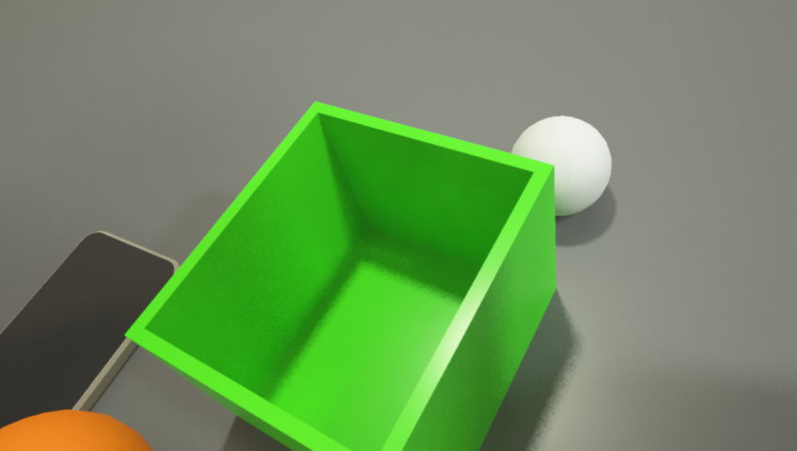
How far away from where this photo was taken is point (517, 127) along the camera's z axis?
0.303m

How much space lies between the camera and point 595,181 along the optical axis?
238 millimetres

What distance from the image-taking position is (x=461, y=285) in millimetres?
254

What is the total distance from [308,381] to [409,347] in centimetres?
4.4

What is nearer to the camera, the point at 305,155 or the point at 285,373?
the point at 305,155

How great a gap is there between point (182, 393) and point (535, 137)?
18.7 cm

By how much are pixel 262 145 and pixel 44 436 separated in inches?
7.55

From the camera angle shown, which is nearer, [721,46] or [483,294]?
[483,294]

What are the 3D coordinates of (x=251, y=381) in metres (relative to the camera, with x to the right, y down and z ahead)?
(-0.060, 0.063, 0.240)

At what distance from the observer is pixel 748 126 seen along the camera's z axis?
0.272 m

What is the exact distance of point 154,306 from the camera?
0.613ft

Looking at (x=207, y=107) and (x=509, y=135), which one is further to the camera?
(x=207, y=107)

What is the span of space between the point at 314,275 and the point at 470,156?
0.096 m

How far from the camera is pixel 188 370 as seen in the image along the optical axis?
17.0 cm

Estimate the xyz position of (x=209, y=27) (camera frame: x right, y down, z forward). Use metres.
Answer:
(-0.136, -0.142, 0.424)

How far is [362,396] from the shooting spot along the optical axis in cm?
23.5

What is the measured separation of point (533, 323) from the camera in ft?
0.753

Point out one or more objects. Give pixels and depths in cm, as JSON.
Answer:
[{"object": "ball", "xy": [570, 159], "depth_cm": 23.4}]
